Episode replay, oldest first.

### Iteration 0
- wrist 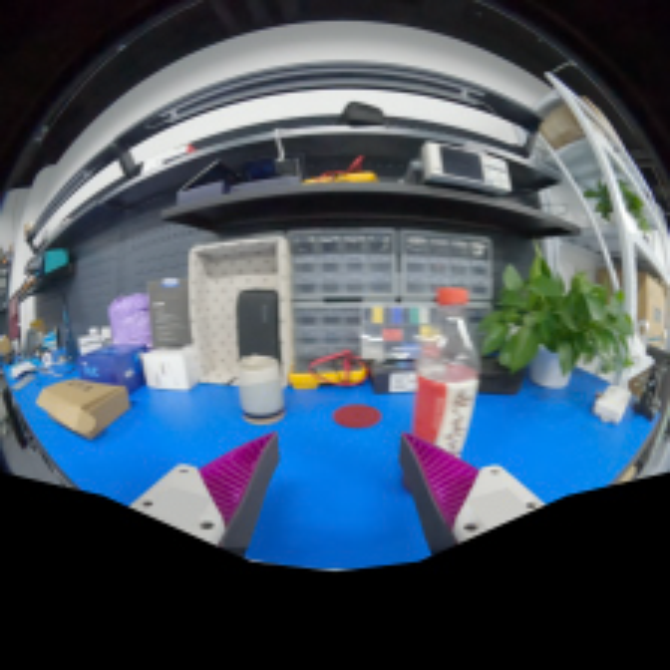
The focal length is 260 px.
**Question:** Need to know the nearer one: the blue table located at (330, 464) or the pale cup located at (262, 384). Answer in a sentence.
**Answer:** Comparing the blue table located at (330, 464) and the pale cup located at (262, 384), the smaller distance from the camera belongs to the blue table.

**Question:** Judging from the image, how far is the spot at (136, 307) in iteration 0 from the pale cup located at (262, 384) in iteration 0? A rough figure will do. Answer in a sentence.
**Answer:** The 3D distance between the spot at (136, 307) in iteration 0 and the pale cup located at (262, 384) in iteration 0 comes to 53 cm.

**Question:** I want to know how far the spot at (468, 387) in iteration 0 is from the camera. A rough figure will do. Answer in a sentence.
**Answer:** Measured from the camera, the spot at (468, 387) in iteration 0 is 20 cm away.


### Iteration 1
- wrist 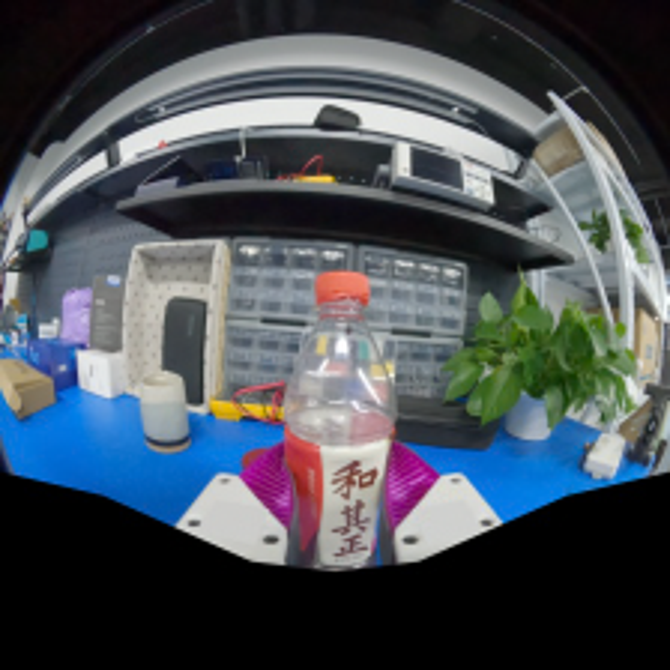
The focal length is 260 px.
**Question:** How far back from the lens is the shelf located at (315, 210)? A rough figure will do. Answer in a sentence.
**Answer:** From the lens, the shelf located at (315, 210) is about 52 cm away.

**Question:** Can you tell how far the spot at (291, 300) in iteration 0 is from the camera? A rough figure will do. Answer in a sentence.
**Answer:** The distance between the camera and the spot at (291, 300) in iteration 0 comes out to 64 cm.


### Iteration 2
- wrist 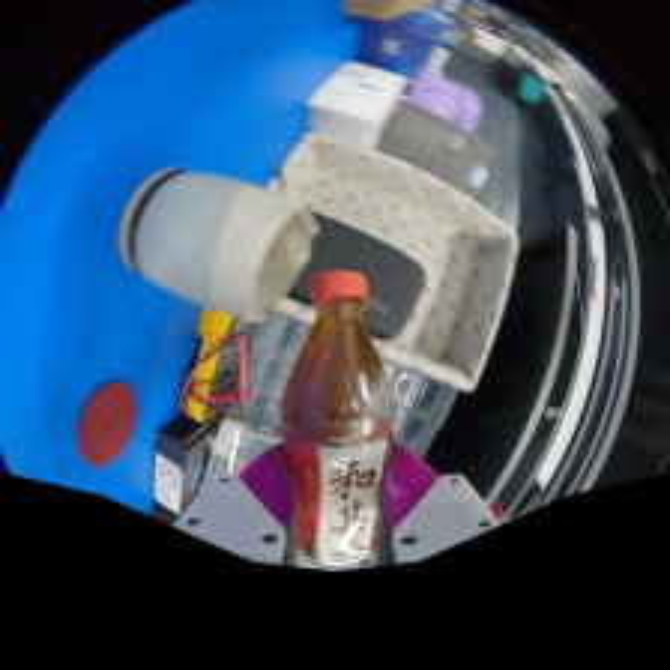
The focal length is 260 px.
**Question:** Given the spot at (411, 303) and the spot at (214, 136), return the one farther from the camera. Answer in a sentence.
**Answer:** Between the spot at (411, 303) and the spot at (214, 136), the more distant from the lens is the spot at (411, 303).

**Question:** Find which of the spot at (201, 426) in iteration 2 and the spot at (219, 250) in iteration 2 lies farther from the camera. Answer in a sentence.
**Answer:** Between the spot at (201, 426) in iteration 2 and the spot at (219, 250) in iteration 2, the object deeper in the scene is the spot at (201, 426) in iteration 2.

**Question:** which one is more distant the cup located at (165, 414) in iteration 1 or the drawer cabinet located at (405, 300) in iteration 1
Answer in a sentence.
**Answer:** Measured from the camera, the farther of the cup located at (165, 414) in iteration 1 and the drawer cabinet located at (405, 300) in iteration 1 is the drawer cabinet.

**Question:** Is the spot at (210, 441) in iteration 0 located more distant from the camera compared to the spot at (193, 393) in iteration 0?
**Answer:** no

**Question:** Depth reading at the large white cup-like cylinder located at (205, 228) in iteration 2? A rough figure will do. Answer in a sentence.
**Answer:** The camera sees the large white cup-like cylinder located at (205, 228) in iteration 2 at a depth of 10 cm.

